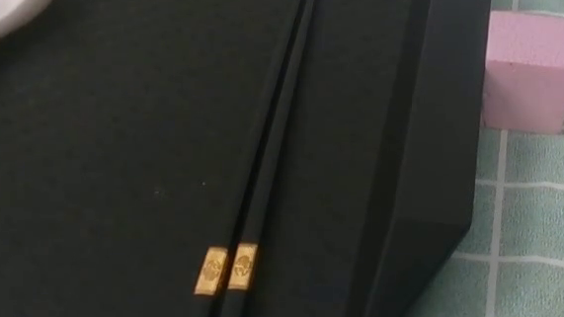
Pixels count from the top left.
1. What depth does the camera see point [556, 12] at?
17.9 inches
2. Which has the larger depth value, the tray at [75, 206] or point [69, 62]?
point [69, 62]
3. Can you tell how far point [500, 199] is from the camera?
13.8 inches
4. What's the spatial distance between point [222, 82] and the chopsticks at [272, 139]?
1.9 inches
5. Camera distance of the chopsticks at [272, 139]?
14.5 inches
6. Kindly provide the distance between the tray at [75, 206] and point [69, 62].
3.7 inches
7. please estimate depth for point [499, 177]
14.2 inches
